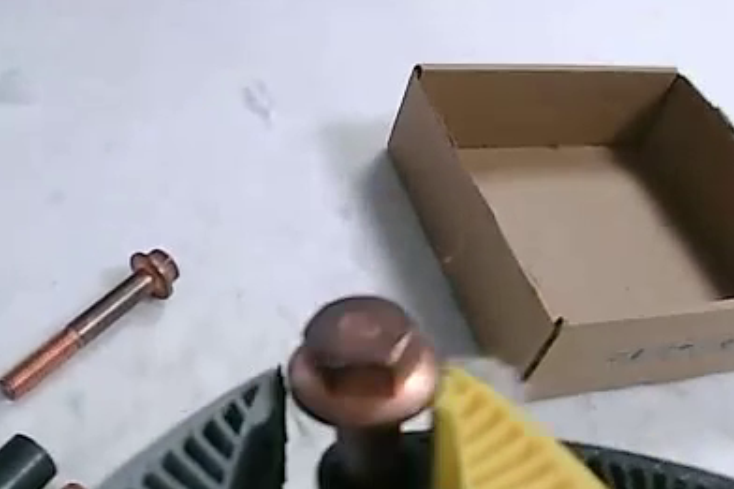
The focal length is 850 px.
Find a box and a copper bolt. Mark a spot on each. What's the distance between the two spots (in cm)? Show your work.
Box: at (616, 246), depth ≈ 36.4 cm
Copper bolt: at (154, 270), depth ≈ 28.5 cm
Offset in the image plane ≈ 18.2 cm
Depth offset = 36.4 − 28.5 = 7.9 cm
Straight-line distance = √(offset in the image plane² + depth offset²) = √(18.2² + 7.9²) = 19.8 cm
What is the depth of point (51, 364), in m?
0.261
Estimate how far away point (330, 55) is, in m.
0.398
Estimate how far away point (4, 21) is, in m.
0.358
